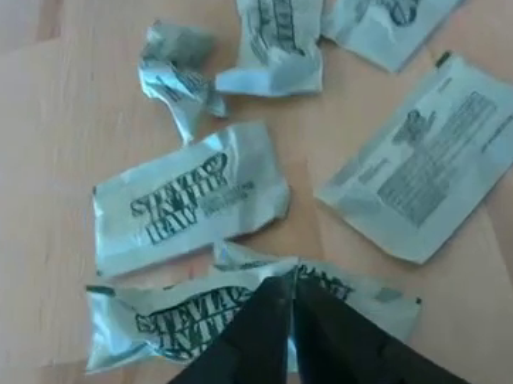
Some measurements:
Q: In this image, is the packet located at (407,190) narrower than 0.6 in? (Y/N)
A: N.
Q: i need the depth for the packet located at (407,190)
A: Looks like 4.9 in.
